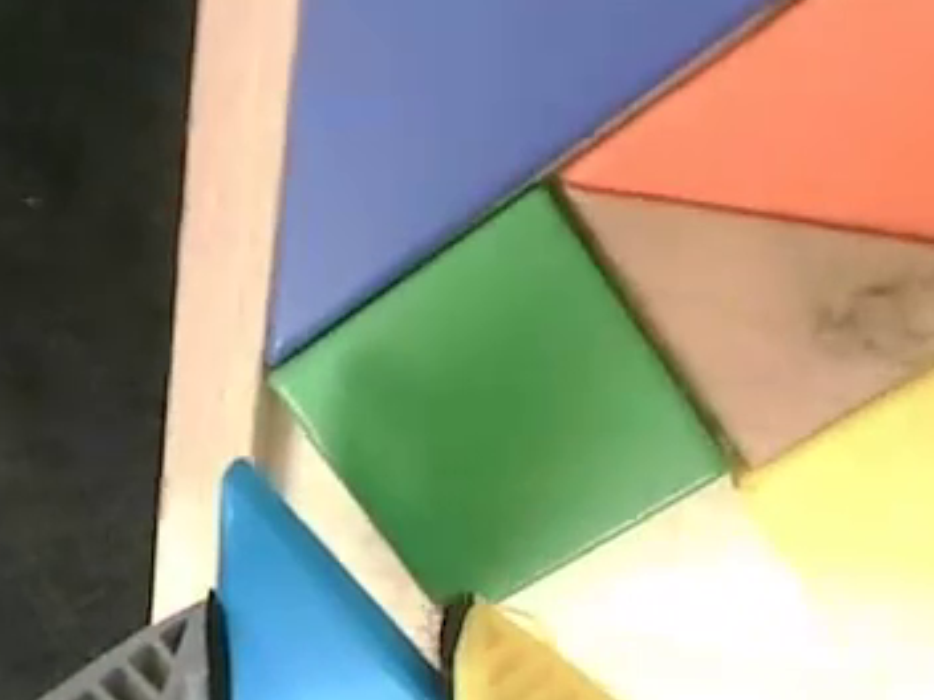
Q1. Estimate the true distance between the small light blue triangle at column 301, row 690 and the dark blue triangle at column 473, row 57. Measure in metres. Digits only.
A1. 0.065

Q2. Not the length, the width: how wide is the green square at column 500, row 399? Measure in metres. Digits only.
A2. 0.035

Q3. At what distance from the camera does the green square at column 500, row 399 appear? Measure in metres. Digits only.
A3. 0.127

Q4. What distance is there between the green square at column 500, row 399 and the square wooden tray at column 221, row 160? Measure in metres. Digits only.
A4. 0.039

